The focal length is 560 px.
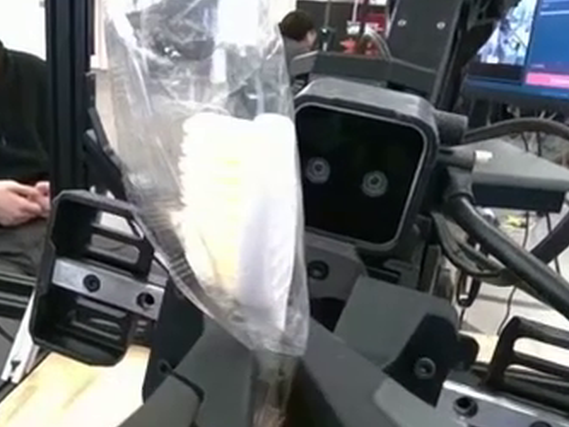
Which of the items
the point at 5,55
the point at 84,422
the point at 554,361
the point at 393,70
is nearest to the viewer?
the point at 554,361

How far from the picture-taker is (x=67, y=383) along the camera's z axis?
0.528 meters

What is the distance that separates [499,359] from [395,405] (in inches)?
4.61

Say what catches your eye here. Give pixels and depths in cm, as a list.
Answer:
- wrapped toothbrush (228, 233): 8.5 cm

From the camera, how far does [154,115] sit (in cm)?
9.0

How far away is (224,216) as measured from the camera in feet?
0.281

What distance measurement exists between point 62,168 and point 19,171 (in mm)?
841

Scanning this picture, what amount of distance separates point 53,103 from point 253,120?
1.688 feet

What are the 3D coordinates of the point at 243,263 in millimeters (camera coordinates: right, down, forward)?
(-6, 8, 84)

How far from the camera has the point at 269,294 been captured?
0.084 meters

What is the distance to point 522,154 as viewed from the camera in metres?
1.211

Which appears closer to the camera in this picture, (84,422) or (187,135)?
(187,135)

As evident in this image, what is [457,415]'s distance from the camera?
165 mm

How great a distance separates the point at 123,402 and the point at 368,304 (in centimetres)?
43.2

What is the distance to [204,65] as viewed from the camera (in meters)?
0.091

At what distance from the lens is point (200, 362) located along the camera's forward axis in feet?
0.253

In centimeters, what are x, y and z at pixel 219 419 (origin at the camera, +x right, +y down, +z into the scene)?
(-0.8, 2.4, 6.2)

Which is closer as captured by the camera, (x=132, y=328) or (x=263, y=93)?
(x=263, y=93)
